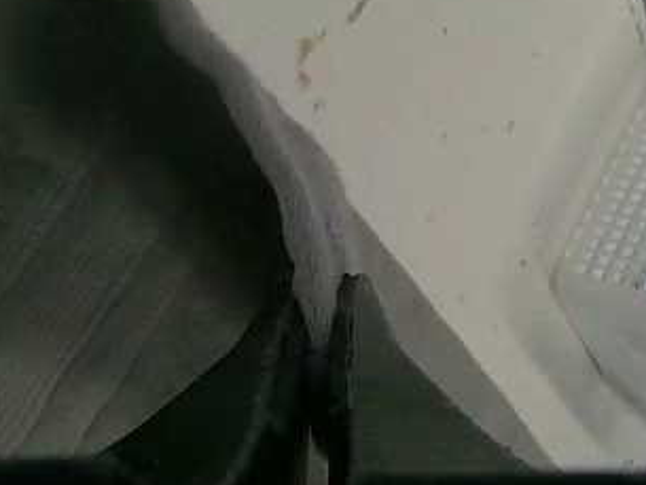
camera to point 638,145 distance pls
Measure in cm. 59.0
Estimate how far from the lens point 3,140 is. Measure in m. 0.246
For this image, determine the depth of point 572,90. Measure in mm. 518
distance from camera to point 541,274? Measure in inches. 22.4
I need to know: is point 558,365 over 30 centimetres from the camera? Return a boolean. true
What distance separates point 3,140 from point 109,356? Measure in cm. 8.7
